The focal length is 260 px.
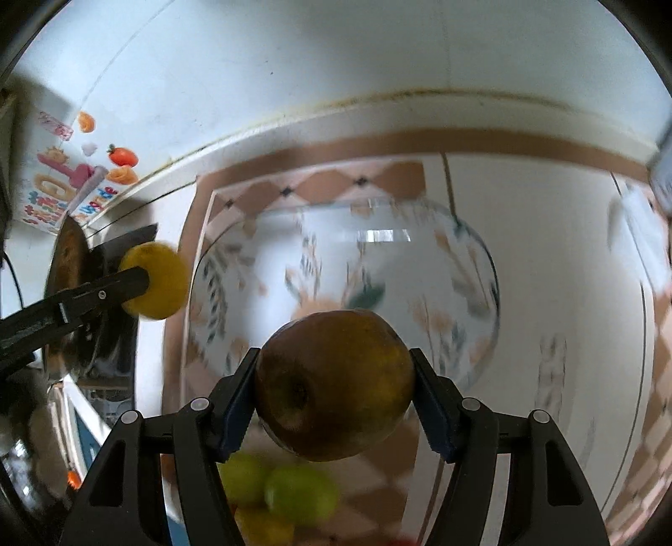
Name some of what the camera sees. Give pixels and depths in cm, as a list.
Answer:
- plate [420,260]: 19.4 cm
- brown-green round fruit [336,387]: 7.6 cm

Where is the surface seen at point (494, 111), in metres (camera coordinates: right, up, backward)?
(0.160, 0.174, -0.178)

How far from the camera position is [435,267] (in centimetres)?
18.9

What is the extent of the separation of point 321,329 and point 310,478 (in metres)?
0.157

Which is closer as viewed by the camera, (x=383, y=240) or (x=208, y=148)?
(x=383, y=240)

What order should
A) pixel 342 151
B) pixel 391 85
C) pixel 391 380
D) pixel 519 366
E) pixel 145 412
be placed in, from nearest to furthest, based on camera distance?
pixel 391 380
pixel 519 366
pixel 391 85
pixel 342 151
pixel 145 412

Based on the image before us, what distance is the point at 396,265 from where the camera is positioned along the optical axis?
0.202 meters

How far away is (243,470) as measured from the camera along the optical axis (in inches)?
6.75

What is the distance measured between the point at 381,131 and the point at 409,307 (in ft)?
0.623

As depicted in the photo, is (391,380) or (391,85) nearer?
(391,380)

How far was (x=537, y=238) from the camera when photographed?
0.172 metres

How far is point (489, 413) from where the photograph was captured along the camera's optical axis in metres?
0.062

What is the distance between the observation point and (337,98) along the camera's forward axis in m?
0.216

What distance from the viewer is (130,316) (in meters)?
0.326

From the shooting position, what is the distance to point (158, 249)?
0.157 m

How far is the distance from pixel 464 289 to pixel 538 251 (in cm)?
8.6

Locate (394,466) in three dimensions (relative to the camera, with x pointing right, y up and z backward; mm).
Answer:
(49, -149, -172)

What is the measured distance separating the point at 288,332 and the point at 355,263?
132 millimetres
